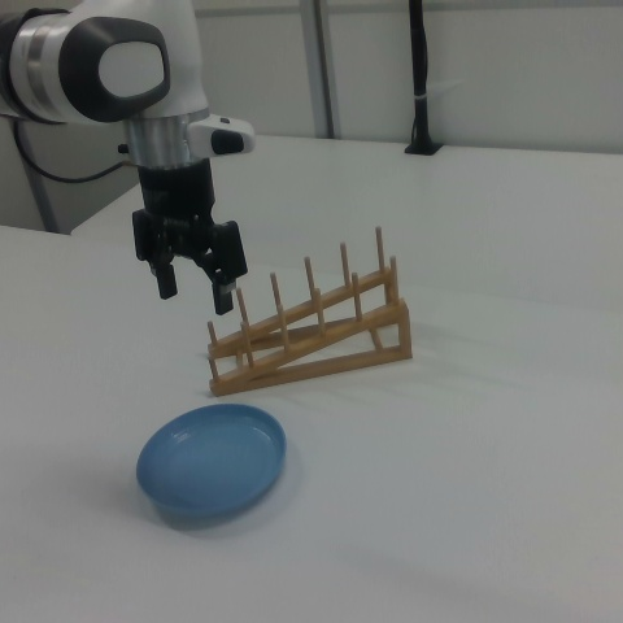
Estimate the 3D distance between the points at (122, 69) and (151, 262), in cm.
26.0
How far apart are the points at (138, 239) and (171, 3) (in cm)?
26.9
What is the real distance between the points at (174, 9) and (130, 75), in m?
0.091
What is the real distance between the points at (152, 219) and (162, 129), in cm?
13.7
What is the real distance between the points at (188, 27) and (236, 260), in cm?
23.3
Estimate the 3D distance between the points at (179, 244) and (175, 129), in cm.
12.7
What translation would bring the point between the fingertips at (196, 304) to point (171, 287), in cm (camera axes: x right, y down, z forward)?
-3.2, -2.0, 2.4
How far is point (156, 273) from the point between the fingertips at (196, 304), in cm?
5.9
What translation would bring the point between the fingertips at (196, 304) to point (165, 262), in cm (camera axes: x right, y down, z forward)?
-3.7, -4.8, 1.1
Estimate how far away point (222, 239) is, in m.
0.803
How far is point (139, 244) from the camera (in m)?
0.894
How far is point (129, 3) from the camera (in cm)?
70.4
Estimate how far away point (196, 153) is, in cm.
78.3
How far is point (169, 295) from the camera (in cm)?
91.3
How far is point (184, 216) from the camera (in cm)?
80.9
